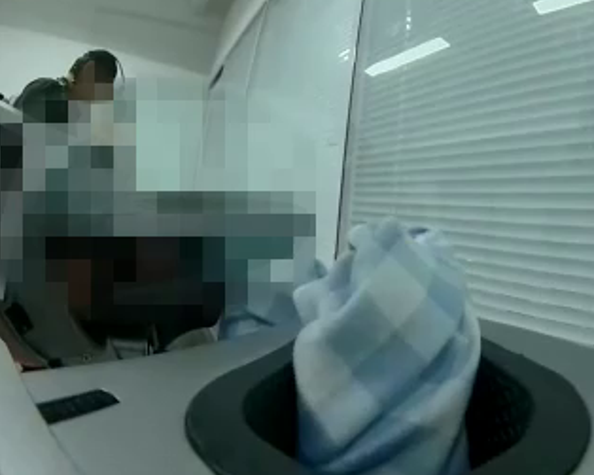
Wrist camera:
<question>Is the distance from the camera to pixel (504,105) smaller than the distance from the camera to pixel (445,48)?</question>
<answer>yes</answer>
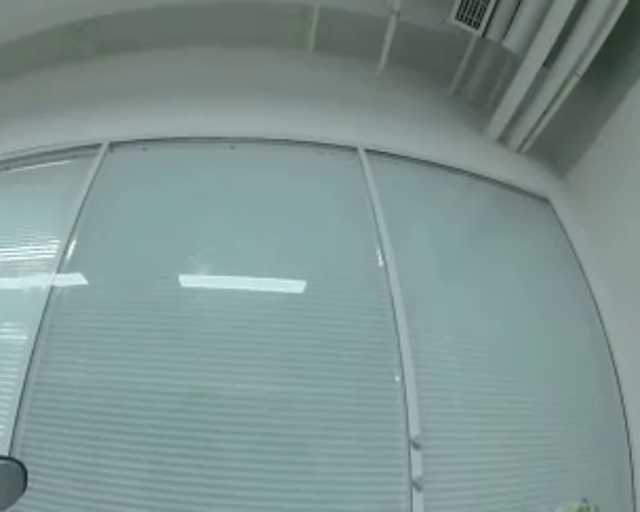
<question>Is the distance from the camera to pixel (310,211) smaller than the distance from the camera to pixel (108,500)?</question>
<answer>no</answer>
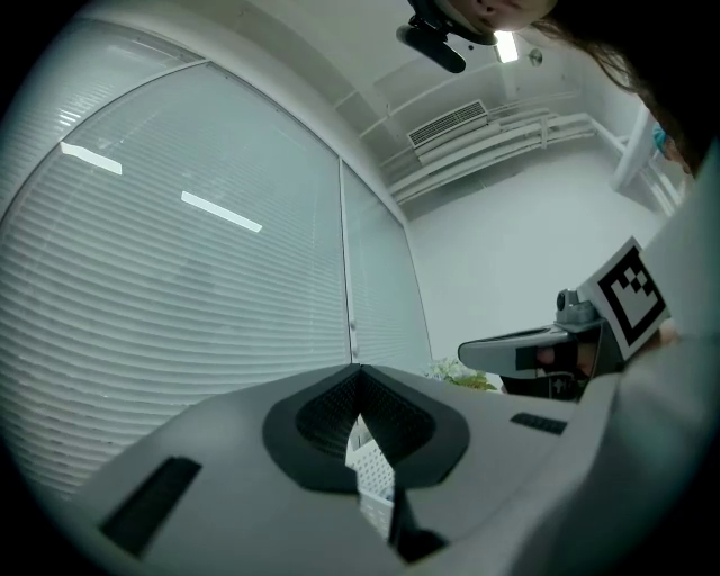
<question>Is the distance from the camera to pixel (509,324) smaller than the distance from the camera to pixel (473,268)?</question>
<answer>yes</answer>
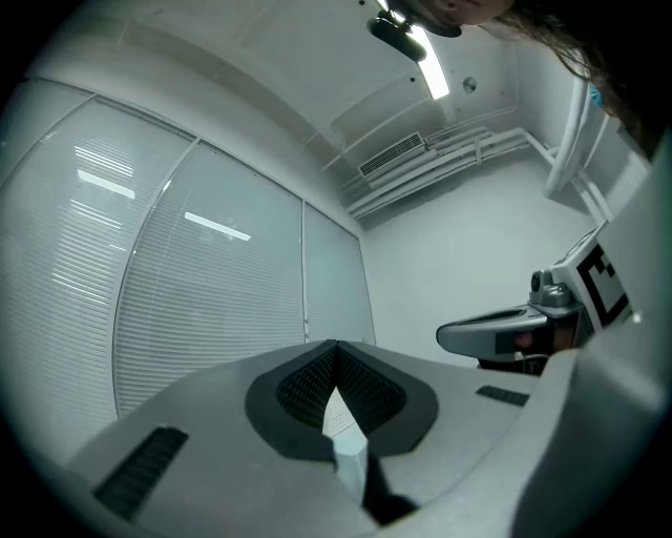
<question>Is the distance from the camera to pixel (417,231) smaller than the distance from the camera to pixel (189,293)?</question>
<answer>no</answer>
